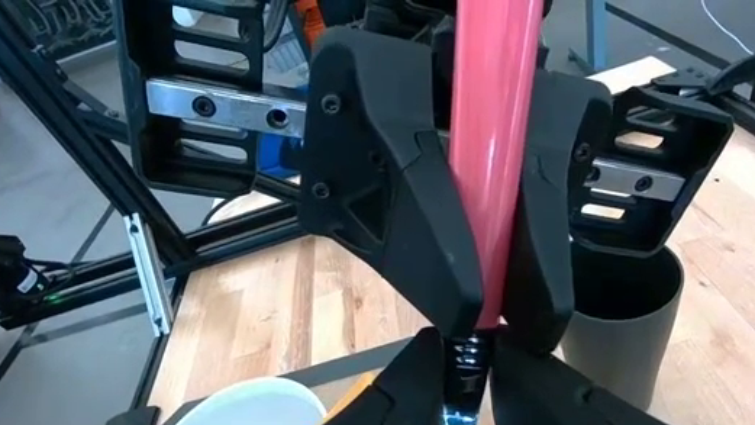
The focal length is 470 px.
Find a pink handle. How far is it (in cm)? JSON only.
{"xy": [497, 28], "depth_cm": 8.5}
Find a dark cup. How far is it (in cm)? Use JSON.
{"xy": [626, 287], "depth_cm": 31.4}
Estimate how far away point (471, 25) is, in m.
0.086
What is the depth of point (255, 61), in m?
0.135
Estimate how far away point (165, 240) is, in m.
0.610
